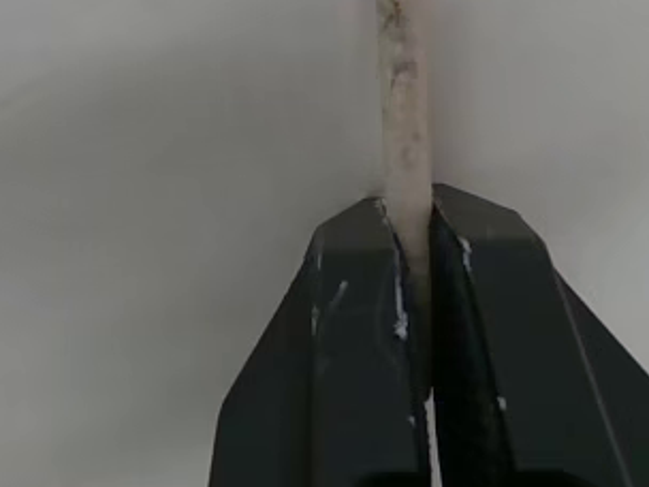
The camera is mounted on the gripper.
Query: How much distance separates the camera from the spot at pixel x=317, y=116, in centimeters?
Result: about 9.2 centimeters
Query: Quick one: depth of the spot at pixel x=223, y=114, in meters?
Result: about 0.091 meters
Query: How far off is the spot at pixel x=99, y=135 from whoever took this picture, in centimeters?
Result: about 9.0 centimeters
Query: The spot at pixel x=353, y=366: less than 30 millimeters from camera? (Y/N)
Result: N
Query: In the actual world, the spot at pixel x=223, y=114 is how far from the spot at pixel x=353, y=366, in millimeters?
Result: about 37 millimeters
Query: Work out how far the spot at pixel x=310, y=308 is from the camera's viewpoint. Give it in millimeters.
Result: about 71 millimeters
